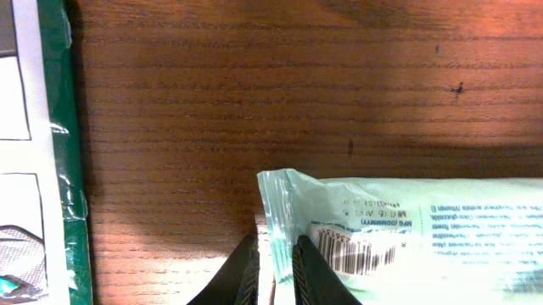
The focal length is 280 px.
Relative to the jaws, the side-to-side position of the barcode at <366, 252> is 3.1 cm to the right.
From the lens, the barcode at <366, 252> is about 8.8 cm away.
